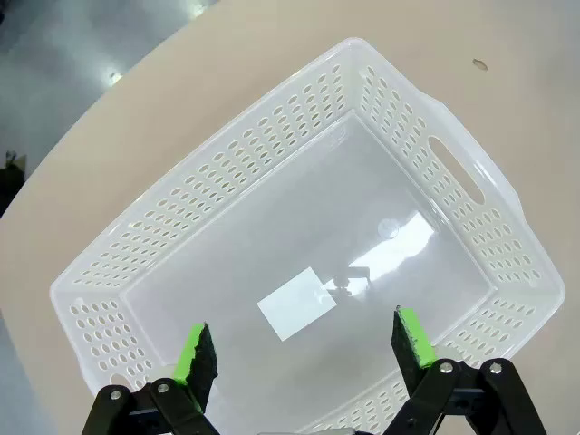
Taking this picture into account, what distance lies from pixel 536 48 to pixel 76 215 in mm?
503

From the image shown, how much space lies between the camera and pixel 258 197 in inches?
10.13

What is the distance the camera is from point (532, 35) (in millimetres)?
234

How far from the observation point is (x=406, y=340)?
111mm

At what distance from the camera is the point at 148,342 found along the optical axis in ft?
0.84

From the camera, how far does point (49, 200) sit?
0.970 ft

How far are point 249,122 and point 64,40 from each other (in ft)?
7.32

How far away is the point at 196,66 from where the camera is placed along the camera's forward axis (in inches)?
11.15

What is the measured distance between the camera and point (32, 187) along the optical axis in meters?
0.30

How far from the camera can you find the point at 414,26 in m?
0.25

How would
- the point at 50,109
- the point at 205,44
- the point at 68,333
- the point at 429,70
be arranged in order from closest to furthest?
the point at 68,333
the point at 429,70
the point at 205,44
the point at 50,109

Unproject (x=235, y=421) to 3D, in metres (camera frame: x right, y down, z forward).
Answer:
(-0.045, 0.166, 0.236)

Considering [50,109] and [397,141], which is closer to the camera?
[397,141]

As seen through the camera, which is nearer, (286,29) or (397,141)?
(397,141)

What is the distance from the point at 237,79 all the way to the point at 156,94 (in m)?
0.09

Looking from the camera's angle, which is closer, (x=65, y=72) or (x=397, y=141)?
(x=397, y=141)

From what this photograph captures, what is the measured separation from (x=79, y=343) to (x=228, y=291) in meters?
0.12

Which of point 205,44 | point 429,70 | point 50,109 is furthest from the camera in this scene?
point 50,109

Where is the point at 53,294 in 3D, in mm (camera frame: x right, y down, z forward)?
(-175, 54, 196)

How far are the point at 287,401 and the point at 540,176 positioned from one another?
28.1 cm

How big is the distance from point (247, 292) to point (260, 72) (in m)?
0.19

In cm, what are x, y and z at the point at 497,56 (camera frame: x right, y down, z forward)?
(19.7, -15.6, 23.8)

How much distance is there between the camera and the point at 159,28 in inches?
53.69
